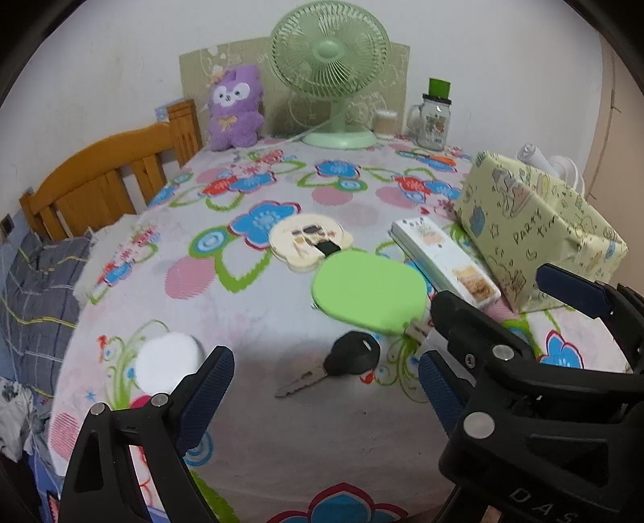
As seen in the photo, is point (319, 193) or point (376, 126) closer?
point (319, 193)

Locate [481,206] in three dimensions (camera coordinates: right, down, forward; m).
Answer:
(0.168, -0.080, 0.219)

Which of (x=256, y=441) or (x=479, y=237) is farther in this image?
(x=479, y=237)

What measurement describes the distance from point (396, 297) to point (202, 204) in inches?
11.12

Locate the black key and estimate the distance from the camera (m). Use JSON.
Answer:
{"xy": [346, 361], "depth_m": 0.152}

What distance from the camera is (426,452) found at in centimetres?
11.3

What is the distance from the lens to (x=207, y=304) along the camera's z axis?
189 millimetres

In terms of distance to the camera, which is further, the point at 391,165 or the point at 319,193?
the point at 391,165

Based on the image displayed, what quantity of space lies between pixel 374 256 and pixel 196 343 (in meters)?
0.161

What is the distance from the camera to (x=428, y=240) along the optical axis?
0.216m

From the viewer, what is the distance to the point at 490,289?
0.174 metres

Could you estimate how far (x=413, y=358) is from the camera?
0.158 meters

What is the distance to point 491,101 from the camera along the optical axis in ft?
1.625

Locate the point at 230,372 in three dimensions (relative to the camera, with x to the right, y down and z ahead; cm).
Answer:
(-4.5, 4.4, 10.7)

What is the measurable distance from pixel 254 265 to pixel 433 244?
16.6 cm

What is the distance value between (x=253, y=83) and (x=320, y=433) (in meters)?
0.631

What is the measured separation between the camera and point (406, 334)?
0.546ft

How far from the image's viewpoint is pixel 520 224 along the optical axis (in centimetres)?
16.0
